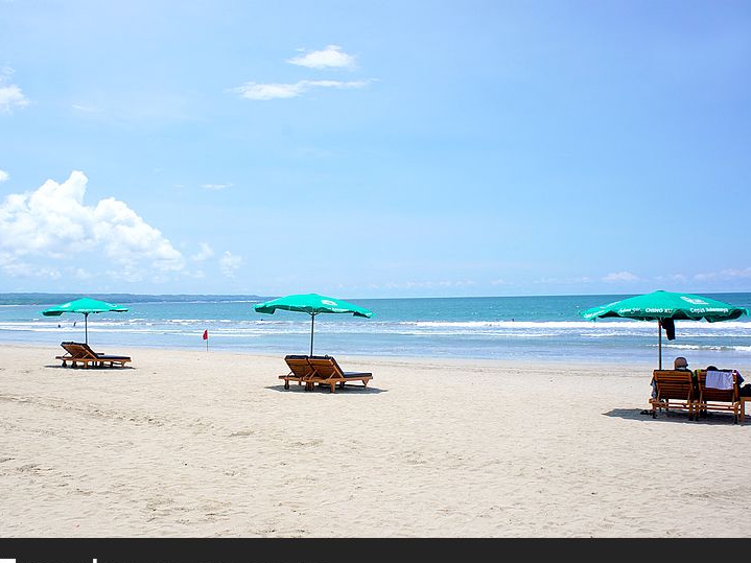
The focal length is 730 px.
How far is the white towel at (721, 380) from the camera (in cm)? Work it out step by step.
Opposite edges: (705, 379), (734, 382)
True span ≈ 41.5 cm
Apparent span = √((734 − 705)² + (382 − 379)²) = 29 px
Distance from the camera = focal length × true span ÷ apparent span = 730 × 41.5 ÷ 29 = 1044.7 cm
